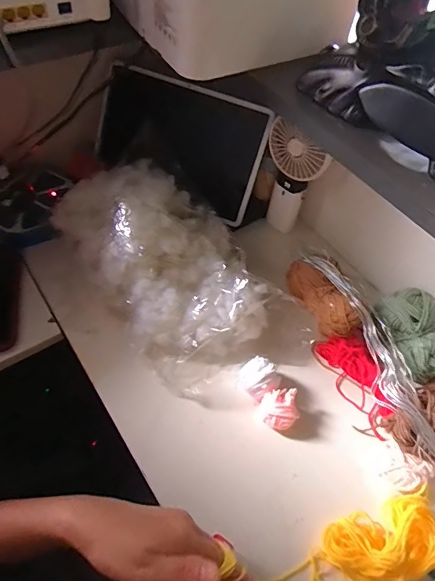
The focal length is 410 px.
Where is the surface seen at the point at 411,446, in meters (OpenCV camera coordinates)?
(0.198, 0.159, 0.422)

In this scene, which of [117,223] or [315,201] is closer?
[117,223]

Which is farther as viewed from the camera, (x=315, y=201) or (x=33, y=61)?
(x=315, y=201)

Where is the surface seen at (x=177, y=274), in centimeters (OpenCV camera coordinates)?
(-4.6, -1.9, 48.0)

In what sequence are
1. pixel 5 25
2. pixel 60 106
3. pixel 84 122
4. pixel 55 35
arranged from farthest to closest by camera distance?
pixel 84 122
pixel 60 106
pixel 55 35
pixel 5 25

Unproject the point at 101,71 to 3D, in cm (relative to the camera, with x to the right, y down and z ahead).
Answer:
(-13.3, -25.0, 47.2)

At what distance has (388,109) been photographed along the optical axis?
0.335 metres

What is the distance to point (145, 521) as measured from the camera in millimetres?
321

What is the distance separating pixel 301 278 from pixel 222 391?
0.586 feet

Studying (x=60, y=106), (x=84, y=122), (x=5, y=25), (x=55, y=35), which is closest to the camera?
(x=5, y=25)

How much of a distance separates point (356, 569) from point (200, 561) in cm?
16.2

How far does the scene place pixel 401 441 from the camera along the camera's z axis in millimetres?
425

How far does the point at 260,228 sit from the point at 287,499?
373 mm

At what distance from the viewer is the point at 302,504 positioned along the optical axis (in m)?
0.413

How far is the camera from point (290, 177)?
1.806 feet

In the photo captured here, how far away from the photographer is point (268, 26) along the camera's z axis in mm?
374

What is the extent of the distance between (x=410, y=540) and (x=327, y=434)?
119 mm

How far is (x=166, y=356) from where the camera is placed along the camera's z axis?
46.9cm

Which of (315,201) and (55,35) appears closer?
(55,35)

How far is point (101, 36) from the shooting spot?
432mm

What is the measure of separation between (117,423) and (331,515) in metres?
0.235

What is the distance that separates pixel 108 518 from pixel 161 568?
5.7 centimetres

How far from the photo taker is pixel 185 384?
0.466 meters
